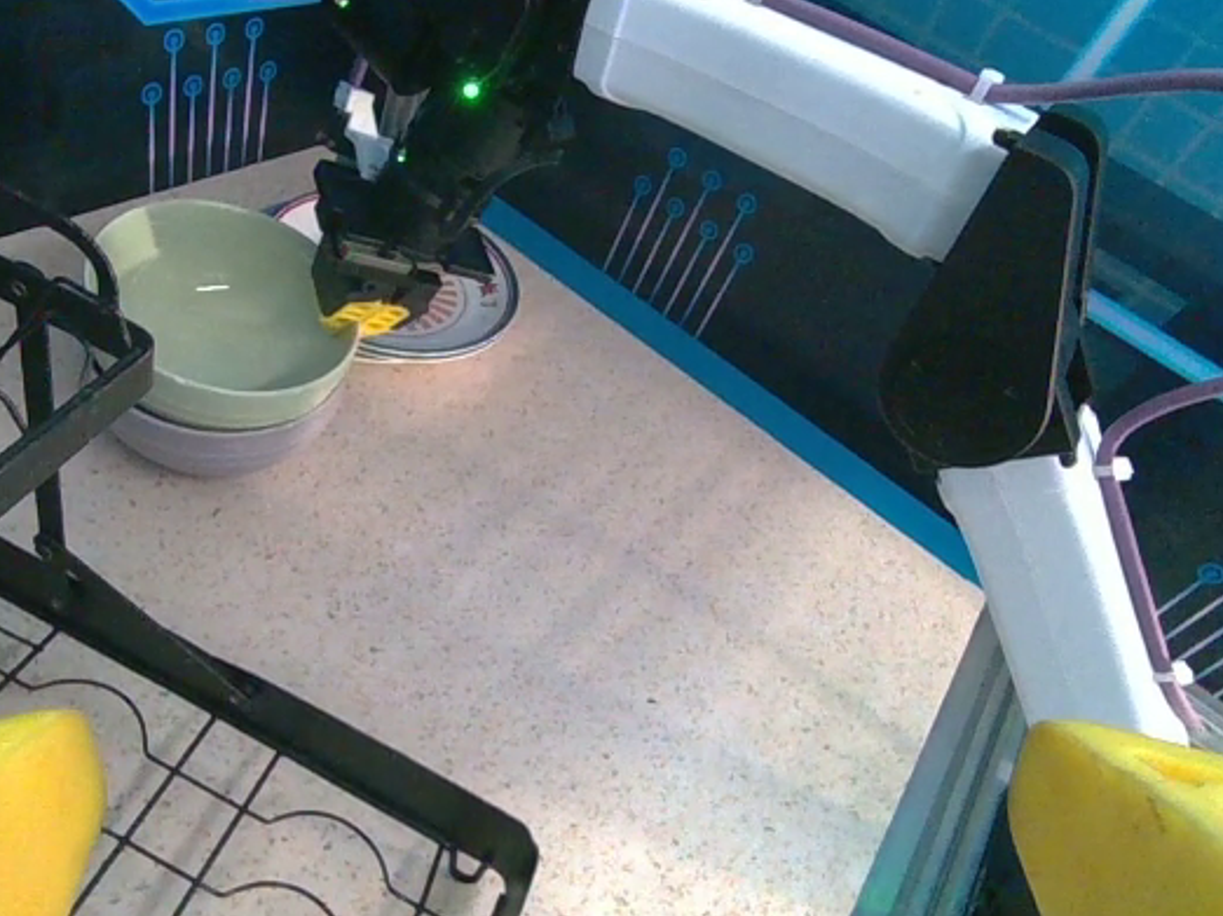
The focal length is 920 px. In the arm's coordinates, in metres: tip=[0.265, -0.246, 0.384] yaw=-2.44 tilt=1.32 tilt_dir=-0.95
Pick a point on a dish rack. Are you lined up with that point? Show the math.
Dish rack: at (282, 853)
Going straight down, the gripper lands: below the picture
Offset right in the picture ≈ -0.012 m
Offset up in the picture ≈ 0.135 m
Picture right, in the arm's axes = (cos(yaw), sin(yaw)) = (cos(-2.44), sin(-2.44)) = (-0.764, -0.645)
Picture up, in the arm's axes = (-sin(yaw), cos(yaw)) = (0.645, -0.764)
Move = offset right * picture right + offset up * picture up = -0.012 * (-0.764, -0.645) + 0.135 * (0.645, -0.764) = (0.096, -0.095) m
Goal = tip + move = (0.265, -0.246) + (0.096, -0.095) = (0.361, -0.341) m
Length of the move = sqrt(0.096^2 + (-0.095)^2) = 0.135 m
Lined up (within 0.02 m)? 0.135 >= 0.02, so no
